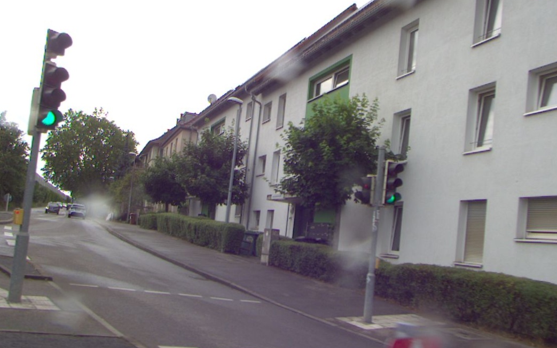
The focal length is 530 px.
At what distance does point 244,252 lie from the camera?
884 inches

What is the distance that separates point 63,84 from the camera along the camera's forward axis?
22.6ft

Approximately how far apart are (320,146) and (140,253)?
7.25m

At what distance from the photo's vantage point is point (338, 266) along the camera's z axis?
1439cm

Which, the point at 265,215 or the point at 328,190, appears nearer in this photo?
the point at 328,190

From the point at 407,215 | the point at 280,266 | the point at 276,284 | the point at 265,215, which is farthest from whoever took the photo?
the point at 265,215

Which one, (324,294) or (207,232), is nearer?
(324,294)

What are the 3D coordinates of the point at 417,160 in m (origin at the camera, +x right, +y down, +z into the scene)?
(4.00, -0.35, 15.40)

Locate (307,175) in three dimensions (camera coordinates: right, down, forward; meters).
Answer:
(0.87, 0.06, 16.01)

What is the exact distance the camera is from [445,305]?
449 inches

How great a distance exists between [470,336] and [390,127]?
27.0 ft

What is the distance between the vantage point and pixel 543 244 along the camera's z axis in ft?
36.3

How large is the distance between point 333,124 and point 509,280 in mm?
6617

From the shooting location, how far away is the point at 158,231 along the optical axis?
106ft

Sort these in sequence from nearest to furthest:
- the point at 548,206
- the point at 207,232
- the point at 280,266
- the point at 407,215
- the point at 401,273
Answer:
the point at 548,206 → the point at 401,273 → the point at 407,215 → the point at 280,266 → the point at 207,232

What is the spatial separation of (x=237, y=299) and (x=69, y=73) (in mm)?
5936

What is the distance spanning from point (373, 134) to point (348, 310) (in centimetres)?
717

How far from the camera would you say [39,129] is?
6.76 metres

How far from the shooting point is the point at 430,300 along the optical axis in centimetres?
1165

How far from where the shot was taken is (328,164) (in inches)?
611

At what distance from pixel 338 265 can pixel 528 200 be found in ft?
16.4

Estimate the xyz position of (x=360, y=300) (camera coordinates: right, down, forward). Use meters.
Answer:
(1.99, 2.94, 12.68)
